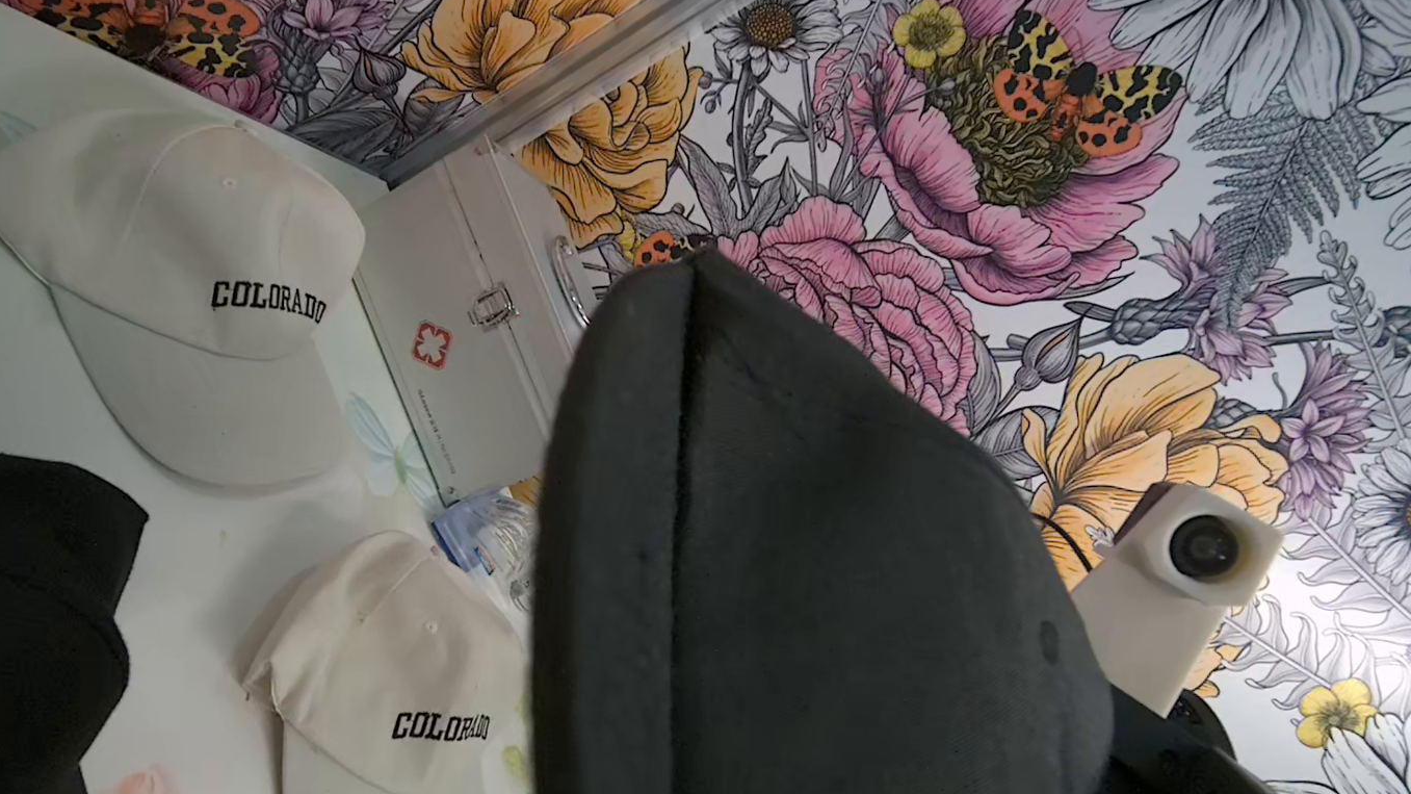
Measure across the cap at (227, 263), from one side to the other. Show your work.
Real size ≈ 18.1 cm
Opposite edges: (84, 365), (334, 188)
Size in pixels = √((334 − 84)² + (365 − 188)²) = 306 px
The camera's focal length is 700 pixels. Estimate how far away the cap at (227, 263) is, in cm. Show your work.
Depth = focal length × real size ÷ size in pixels = 700 × 18.1 ÷ 306 = 41.4 cm
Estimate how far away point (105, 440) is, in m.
0.359
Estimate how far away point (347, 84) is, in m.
0.626
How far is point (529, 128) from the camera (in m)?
0.764
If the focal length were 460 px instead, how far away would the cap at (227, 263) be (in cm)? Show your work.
Depth = focal length × real size ÷ size in pixels = 460 × 18.1 ÷ 306 = 27.2 cm
